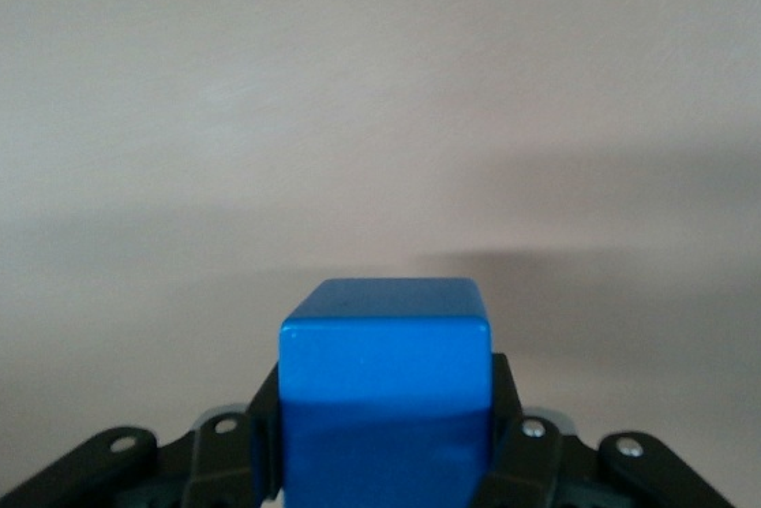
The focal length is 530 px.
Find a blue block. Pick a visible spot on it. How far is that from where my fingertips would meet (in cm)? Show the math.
Where the fingertips would meet: at (398, 381), depth ≈ 16.4 cm
Blue block: at (385, 370), depth ≈ 12.1 cm
Forward = object depth - fingertip depth = 12.1 - 16.4 = -4.3 cm
Right of the fingertips ≈ 0.0 cm
Down from the fingertips ≈ -1.8 cm
Straight-line distance = √(forward² + right² + down²) = √((-4.3)² + 0.0² + (-1.8)²) = 4.7 cm
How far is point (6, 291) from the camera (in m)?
0.272
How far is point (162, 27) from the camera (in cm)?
24.6
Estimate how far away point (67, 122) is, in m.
0.257
